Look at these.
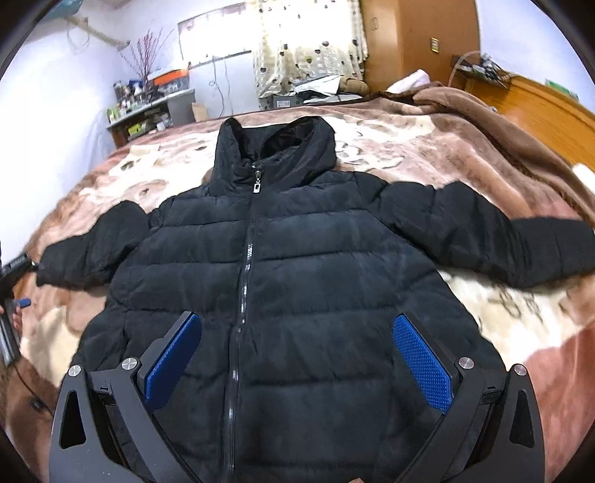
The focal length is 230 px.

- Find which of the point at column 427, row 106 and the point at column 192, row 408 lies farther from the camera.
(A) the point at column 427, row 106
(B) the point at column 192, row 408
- A
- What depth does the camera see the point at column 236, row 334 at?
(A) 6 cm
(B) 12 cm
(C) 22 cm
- C
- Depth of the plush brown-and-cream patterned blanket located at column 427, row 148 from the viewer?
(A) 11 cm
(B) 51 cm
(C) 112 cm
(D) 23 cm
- B
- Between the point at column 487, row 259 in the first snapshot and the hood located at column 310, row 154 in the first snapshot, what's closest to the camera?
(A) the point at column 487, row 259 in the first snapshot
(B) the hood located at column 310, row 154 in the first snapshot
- A
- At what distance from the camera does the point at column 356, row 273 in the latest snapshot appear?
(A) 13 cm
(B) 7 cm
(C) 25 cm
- C
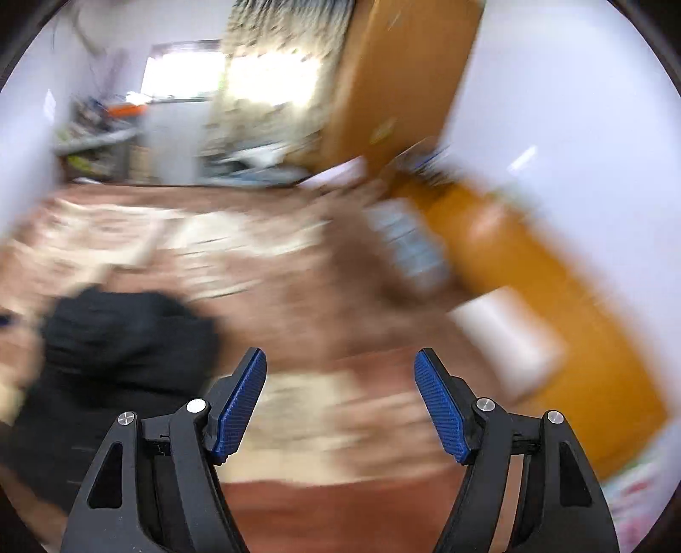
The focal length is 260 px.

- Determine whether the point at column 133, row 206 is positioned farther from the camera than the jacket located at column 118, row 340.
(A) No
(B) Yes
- B
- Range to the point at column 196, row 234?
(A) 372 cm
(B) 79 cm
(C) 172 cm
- B
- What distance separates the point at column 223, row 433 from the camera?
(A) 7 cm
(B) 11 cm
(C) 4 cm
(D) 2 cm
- A
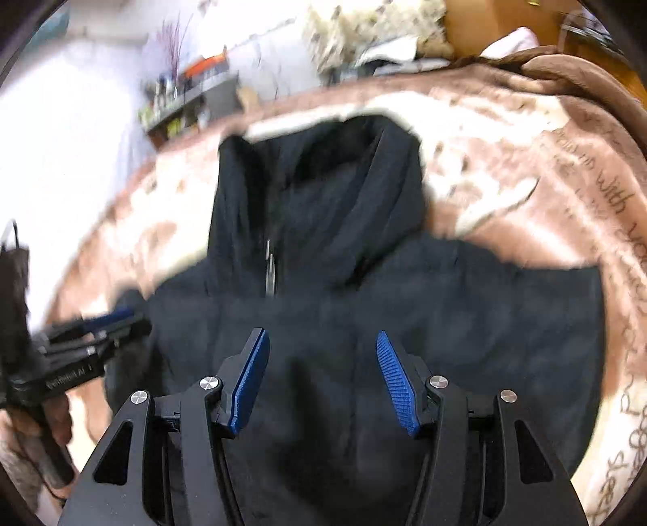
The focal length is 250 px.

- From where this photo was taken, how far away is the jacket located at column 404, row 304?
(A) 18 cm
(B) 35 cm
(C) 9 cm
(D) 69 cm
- A
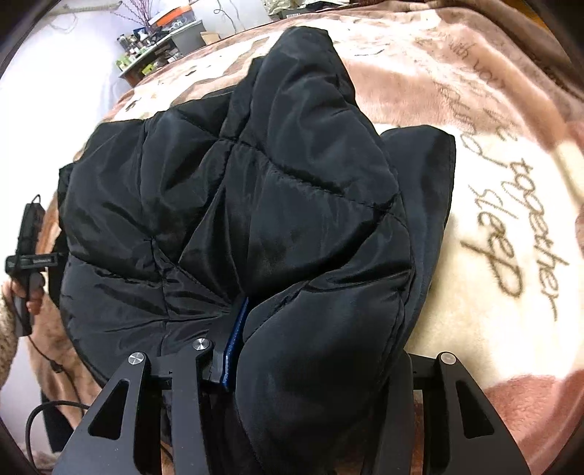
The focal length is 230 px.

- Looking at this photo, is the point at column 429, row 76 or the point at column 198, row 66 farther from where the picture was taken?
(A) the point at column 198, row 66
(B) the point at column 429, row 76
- A
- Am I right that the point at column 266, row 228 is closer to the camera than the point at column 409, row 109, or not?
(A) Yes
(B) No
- A
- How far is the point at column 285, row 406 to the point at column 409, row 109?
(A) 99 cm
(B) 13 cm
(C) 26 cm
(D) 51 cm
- C
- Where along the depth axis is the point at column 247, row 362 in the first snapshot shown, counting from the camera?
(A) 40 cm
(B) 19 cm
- B
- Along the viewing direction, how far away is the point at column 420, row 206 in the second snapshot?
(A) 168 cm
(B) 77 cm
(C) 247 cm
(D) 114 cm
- D
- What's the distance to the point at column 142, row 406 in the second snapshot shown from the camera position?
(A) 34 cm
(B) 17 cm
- A
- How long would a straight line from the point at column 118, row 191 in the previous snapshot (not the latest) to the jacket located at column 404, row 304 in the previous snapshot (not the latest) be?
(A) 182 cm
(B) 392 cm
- A
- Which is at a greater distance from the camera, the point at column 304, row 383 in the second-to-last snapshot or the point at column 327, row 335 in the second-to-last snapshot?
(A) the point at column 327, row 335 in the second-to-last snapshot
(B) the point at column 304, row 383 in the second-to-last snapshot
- A
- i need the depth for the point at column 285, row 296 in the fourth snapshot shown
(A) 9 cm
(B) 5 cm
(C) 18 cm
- A
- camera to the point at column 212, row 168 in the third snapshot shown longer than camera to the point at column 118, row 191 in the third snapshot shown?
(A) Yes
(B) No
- B
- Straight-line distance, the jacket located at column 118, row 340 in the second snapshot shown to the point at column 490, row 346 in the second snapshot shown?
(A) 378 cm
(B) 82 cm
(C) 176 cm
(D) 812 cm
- B
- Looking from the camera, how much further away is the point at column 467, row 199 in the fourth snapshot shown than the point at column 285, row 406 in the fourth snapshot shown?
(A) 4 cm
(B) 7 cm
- B
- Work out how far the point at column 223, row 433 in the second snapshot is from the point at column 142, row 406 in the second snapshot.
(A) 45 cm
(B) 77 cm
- A
